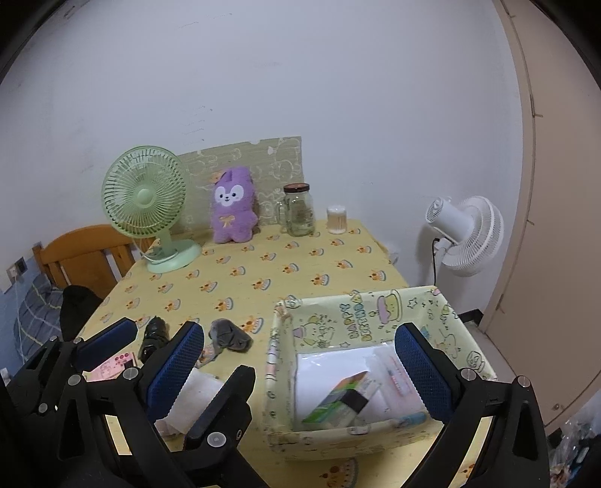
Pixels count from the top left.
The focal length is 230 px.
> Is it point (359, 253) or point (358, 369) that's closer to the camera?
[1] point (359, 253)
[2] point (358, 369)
[2] point (358, 369)
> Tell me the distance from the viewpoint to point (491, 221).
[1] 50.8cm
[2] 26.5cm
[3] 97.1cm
[1] 50.8cm
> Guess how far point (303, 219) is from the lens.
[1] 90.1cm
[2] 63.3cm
[2] 63.3cm
